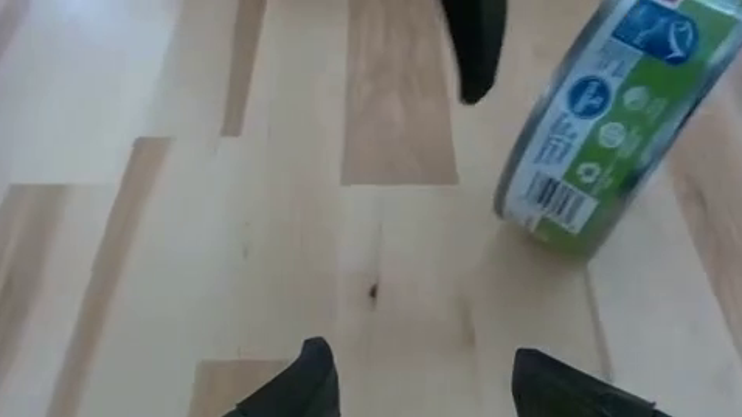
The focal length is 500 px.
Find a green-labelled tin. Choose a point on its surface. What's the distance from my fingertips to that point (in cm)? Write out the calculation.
Where the fingertips would meet: pixel (431, 369), depth: about 10.9 cm
Green-labelled tin: pixel (649, 58), depth: about 11.8 cm
Ahead = object depth - fingertip depth = 11.8 - 10.9 = 0.9 cm
Right of the fingertips: about 5.3 cm
Down from the fingertips: about -7.2 cm
Straight-line distance = sqrt(ahead^2 + right^2 + down^2) = sqrt(0.9^2 + 5.3^2 + (-7.2)^2) = 9.0 cm
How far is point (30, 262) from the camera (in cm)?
17.9
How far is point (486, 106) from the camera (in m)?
0.225
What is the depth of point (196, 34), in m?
0.251
